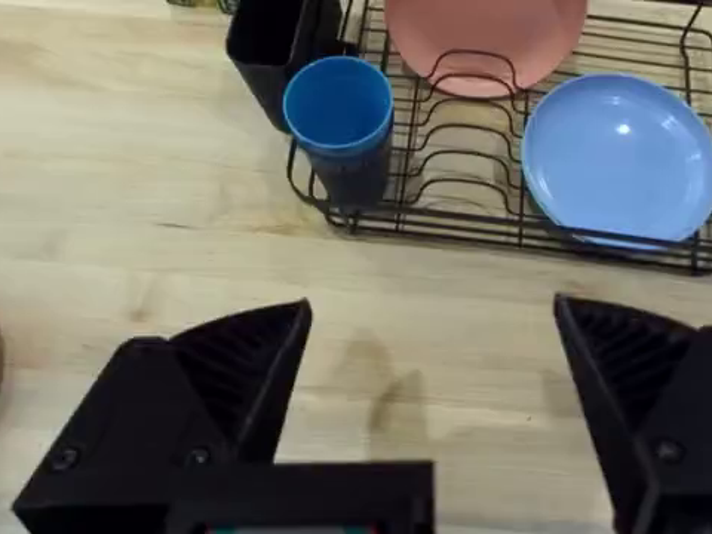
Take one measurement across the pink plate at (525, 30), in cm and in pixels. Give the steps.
Real size ≈ 16.2 cm
Opposite edges: (398, 48), (573, 48)
Size in pixels = 573 − 398 = 175 px
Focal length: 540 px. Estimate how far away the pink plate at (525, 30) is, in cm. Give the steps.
Distance from the camera = focal length × real size / size in pixels = 540 × 16.2 / 175 = 50.0 cm
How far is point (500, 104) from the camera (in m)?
0.55
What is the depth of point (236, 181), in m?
0.51
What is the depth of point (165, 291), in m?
0.47
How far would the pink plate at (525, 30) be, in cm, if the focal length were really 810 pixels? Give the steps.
Distance from the camera = focal length × real size / size in pixels = 810 × 16.2 / 175 = 75.0 cm
